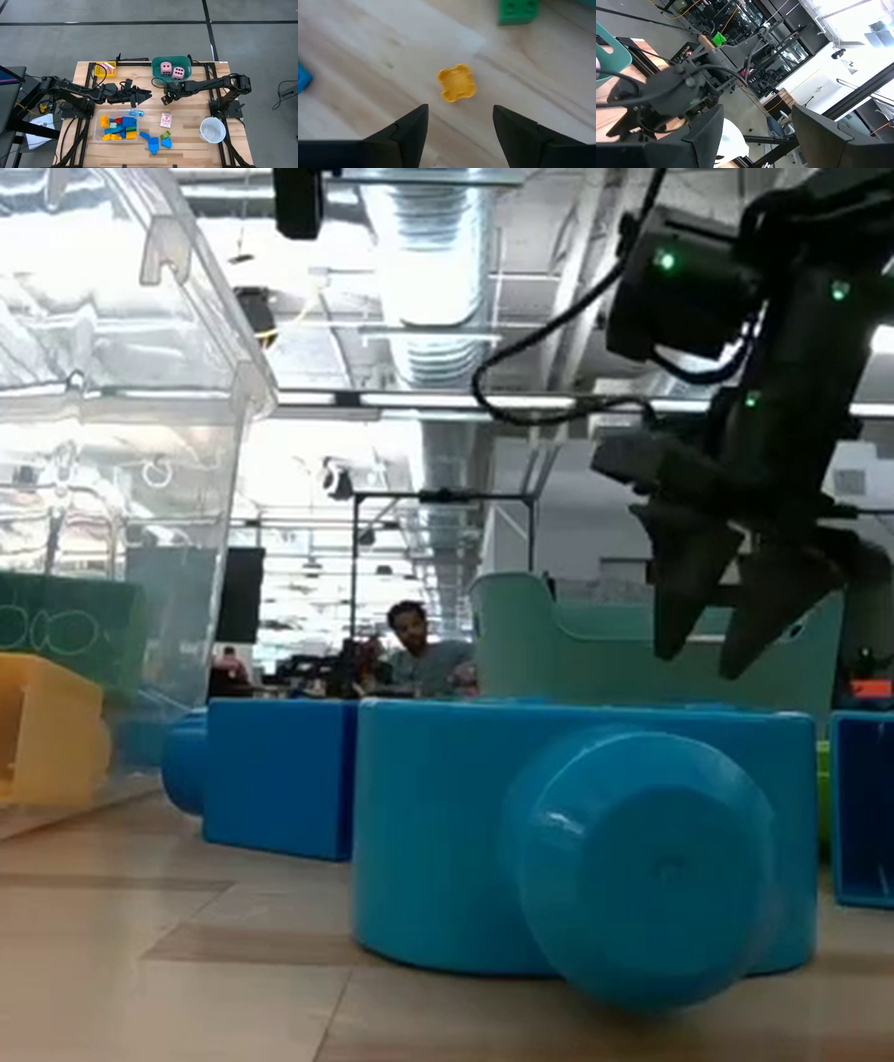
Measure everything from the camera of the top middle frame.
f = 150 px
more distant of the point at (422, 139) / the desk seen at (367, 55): the desk seen at (367, 55)
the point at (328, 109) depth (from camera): 7.6 inches
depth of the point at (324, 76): 7.6 inches
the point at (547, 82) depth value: 5.8 inches
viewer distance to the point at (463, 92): 5.8 inches
